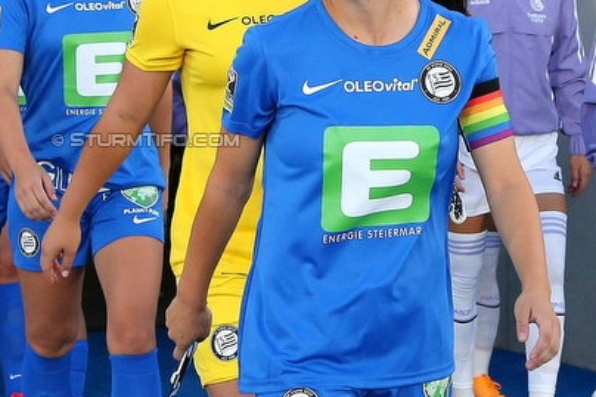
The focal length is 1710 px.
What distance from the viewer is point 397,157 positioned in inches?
134

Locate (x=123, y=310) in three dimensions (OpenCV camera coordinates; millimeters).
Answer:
(-513, 330, 5016)

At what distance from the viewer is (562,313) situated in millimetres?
7054

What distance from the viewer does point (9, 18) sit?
5216 mm

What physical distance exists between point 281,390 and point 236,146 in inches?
20.0

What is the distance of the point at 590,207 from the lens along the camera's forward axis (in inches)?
326

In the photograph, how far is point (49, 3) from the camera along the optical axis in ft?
17.3

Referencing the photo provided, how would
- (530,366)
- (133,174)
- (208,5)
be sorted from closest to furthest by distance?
1. (530,366)
2. (208,5)
3. (133,174)

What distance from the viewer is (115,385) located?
16.6ft

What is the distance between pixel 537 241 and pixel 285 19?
678 millimetres

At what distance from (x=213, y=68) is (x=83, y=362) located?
7.19 feet

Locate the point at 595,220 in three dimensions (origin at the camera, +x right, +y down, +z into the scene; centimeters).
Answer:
(140, 10, 824)

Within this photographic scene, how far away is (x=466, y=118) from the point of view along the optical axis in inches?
139

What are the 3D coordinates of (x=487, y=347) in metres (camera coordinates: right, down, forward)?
(0.80, 0.63, 7.43)

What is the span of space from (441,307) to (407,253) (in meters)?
0.16

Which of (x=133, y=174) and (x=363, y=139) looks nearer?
(x=363, y=139)

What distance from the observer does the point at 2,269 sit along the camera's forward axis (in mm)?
6323

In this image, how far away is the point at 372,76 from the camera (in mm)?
3424

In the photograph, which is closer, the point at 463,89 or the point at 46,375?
the point at 463,89

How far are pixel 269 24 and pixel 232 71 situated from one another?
0.12 metres

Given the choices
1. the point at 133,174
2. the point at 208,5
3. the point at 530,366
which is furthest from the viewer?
the point at 133,174

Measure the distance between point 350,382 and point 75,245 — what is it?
4.14 ft

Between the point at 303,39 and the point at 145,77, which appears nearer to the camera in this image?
the point at 303,39
